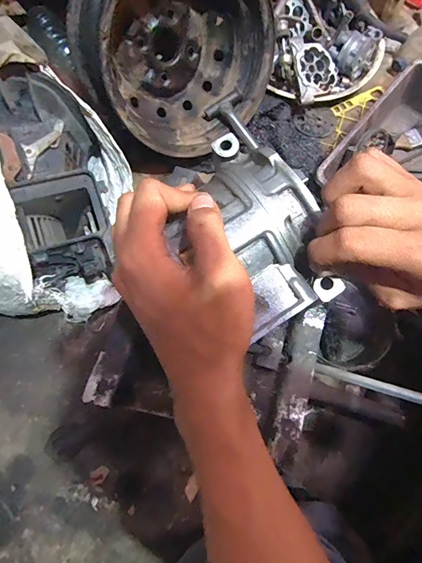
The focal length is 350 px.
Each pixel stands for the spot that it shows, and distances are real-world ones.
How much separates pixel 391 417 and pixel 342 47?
785 millimetres

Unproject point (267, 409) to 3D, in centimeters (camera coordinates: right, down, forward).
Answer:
(5.0, 10.8, 30.9)

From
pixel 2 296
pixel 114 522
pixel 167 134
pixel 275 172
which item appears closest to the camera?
pixel 275 172

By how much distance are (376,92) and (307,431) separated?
795 mm

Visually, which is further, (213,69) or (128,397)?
(213,69)

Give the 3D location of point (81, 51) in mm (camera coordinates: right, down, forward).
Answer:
(-232, -418, 622)

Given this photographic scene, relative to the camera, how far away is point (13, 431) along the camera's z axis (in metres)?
0.703

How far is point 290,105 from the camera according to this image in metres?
0.795

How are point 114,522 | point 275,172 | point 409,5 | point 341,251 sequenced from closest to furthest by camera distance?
point 341,251
point 275,172
point 114,522
point 409,5

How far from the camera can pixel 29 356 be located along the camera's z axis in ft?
2.381

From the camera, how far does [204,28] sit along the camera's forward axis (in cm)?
69.4

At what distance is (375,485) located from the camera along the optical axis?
0.621m

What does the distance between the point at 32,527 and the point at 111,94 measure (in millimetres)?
746

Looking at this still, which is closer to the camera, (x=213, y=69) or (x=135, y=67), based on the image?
(x=135, y=67)

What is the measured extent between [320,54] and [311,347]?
0.730m

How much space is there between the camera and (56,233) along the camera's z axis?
62.7 cm

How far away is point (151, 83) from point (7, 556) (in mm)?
889

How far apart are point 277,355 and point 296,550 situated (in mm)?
135

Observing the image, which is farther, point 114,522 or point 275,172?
point 114,522

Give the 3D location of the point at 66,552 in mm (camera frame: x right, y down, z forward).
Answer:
(-239, 452, 658)

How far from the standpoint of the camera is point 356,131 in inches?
26.21

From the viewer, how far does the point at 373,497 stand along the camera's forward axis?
0.617 metres

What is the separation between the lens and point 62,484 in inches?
26.36
